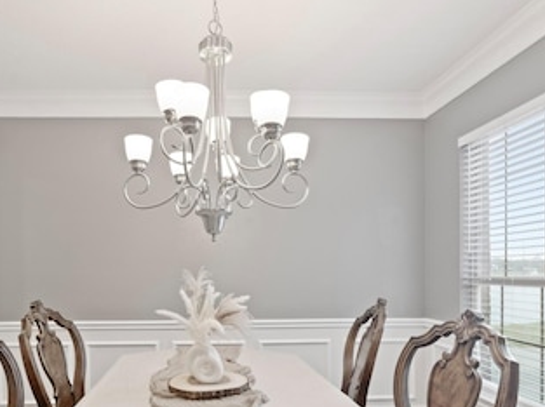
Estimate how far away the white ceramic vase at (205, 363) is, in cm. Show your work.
Edges: (206, 343), (206, 384)
True size ≈ 16.5 cm
Size in pixels = 384 - 343 = 41 px
Focal length ≈ 490 px
Distance = focal length × true size / size in pixels = 490 × 16.5 / 41 = 197.2 cm
